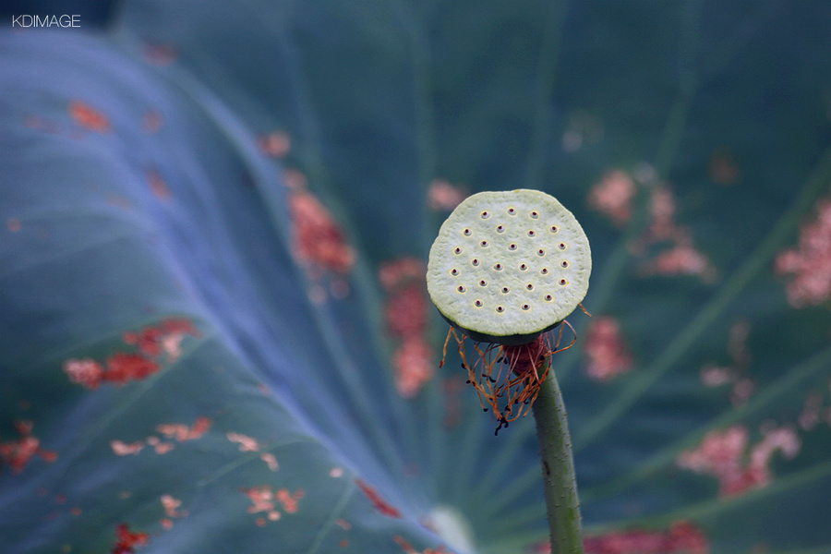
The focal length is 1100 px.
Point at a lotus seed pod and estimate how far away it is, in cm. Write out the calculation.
Location: (508, 265)
Edge pixels: (430, 296), (584, 235)
Size in pixels = sqrt((584 - 430)**2 + (296 - 235)**2) = 166 px
Actual size ~ 7.5 cm
Distance = focal length * actual size / size in pixels = 1100 * 7.5 / 166 = 49.7 cm
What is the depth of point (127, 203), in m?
0.625
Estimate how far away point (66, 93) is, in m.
0.678
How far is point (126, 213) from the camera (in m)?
0.621
